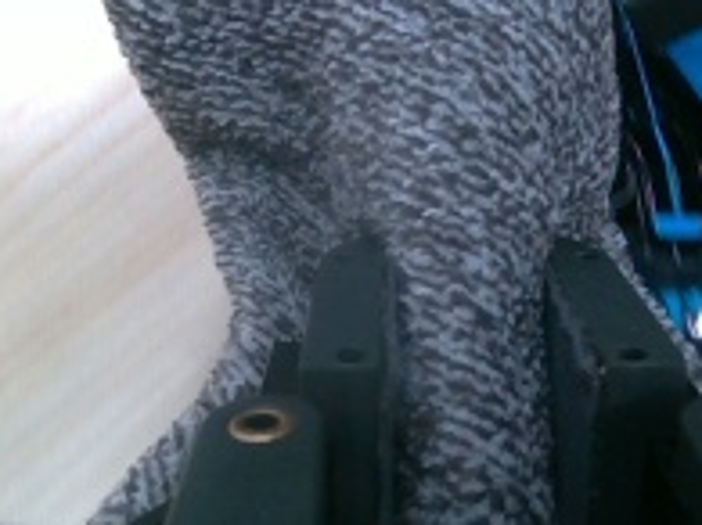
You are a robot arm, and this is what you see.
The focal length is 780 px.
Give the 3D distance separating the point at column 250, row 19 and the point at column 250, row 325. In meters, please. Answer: 0.036 m.
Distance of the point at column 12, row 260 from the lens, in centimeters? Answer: 20.0 cm.
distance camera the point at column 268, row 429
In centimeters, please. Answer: 6.5 cm.
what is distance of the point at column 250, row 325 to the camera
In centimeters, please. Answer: 9.7 cm.
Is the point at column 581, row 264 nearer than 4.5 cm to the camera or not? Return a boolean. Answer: False
